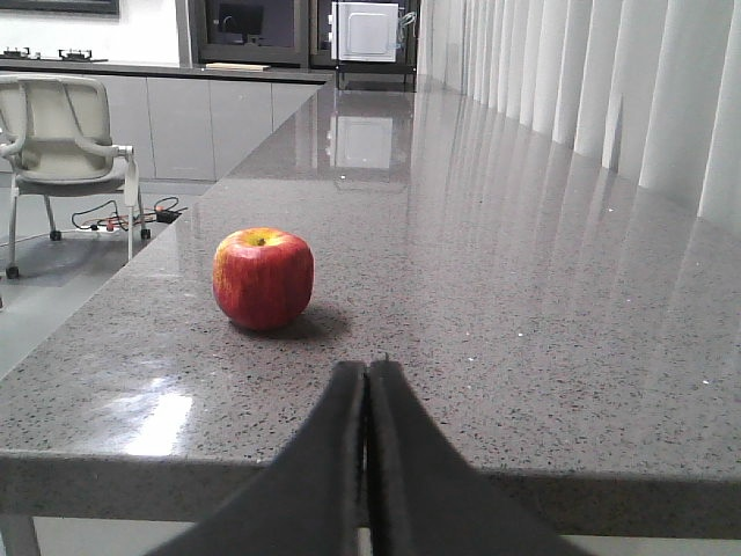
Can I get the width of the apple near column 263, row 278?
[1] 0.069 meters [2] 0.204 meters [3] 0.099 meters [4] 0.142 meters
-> [1] 0.069 meters
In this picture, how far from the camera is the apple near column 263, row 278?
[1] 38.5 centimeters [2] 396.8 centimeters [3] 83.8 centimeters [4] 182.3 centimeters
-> [1] 38.5 centimeters
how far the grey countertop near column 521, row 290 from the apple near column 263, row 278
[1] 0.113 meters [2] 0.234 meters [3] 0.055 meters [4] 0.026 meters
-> [2] 0.234 meters
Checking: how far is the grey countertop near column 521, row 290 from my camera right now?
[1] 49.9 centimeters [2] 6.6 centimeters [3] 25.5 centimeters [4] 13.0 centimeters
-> [1] 49.9 centimeters
